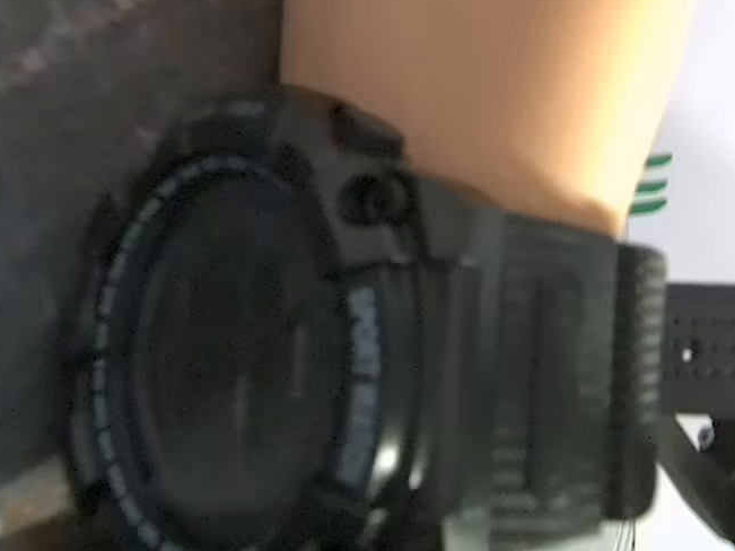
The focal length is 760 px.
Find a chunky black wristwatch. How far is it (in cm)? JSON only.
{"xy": [370, 366], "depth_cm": 6.8}
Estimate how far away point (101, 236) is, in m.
0.09
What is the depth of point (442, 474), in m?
0.07
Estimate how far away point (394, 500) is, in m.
0.07
